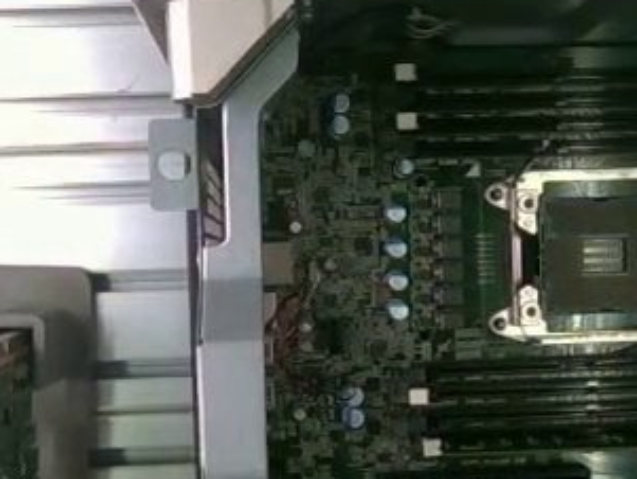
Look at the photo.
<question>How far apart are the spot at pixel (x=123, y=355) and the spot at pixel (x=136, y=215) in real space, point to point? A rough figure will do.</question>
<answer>around 6 centimeters</answer>
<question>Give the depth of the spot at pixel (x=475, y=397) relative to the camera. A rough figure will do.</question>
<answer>around 36 centimeters</answer>
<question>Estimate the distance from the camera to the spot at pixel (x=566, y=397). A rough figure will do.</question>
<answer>around 36 centimeters</answer>
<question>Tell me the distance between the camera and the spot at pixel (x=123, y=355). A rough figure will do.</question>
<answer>around 37 centimeters</answer>
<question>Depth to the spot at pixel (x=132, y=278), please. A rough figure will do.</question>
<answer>around 37 centimeters</answer>
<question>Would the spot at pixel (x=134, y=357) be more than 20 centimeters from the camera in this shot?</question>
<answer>yes</answer>
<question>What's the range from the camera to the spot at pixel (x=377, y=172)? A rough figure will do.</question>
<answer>around 36 centimeters</answer>
